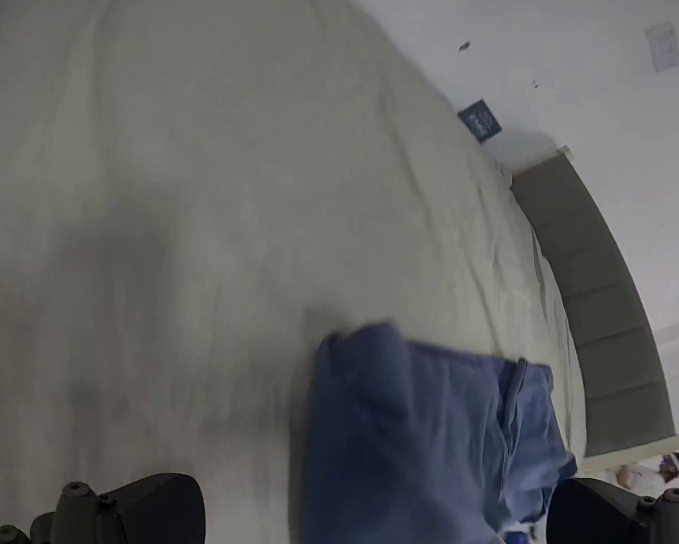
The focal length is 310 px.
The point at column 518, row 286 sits 55.1cm from the camera.
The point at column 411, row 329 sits 22.0cm from the camera.
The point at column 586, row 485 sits 5.0cm from the camera.
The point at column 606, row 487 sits 4.6cm from the camera.
